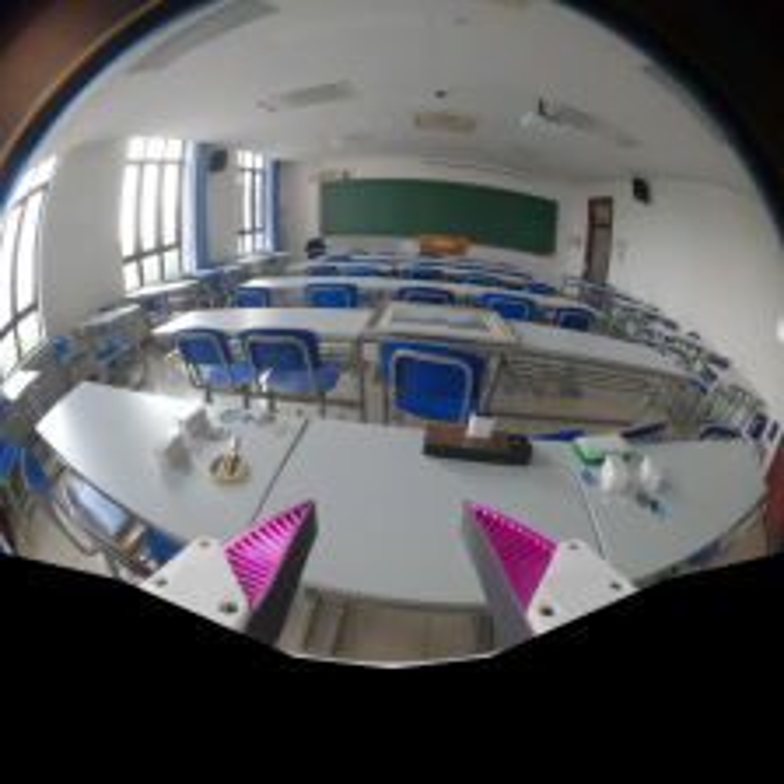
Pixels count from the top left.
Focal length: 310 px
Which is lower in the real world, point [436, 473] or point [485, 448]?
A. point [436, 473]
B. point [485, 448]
A.
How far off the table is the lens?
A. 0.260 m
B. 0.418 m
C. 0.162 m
B.
